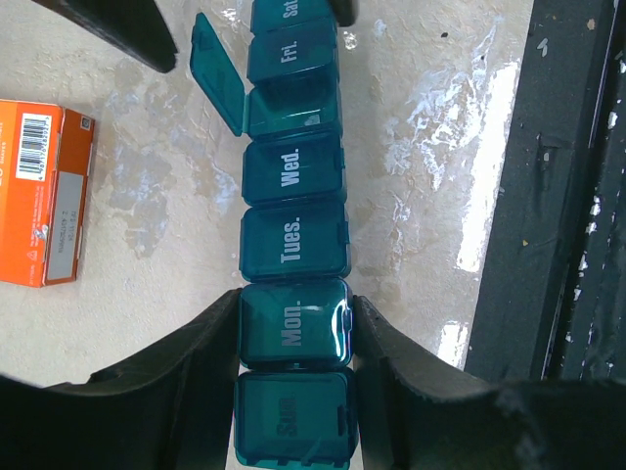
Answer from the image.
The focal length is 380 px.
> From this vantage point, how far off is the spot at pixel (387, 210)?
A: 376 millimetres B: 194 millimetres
B: 194 millimetres
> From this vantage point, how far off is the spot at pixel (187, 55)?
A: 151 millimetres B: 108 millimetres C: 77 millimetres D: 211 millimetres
D: 211 millimetres
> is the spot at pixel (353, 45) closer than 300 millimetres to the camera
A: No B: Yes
B: Yes
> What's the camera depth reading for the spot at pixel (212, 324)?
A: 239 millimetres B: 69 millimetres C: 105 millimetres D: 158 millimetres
C: 105 millimetres
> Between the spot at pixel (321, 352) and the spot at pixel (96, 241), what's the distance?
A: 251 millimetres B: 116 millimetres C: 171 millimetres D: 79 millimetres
C: 171 millimetres
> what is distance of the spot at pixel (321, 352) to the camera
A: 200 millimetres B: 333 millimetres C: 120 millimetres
C: 120 millimetres
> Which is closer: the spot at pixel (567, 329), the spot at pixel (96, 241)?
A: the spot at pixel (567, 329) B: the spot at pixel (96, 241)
A: the spot at pixel (567, 329)
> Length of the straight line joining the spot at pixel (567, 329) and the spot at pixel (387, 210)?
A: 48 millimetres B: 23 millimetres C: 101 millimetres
C: 101 millimetres
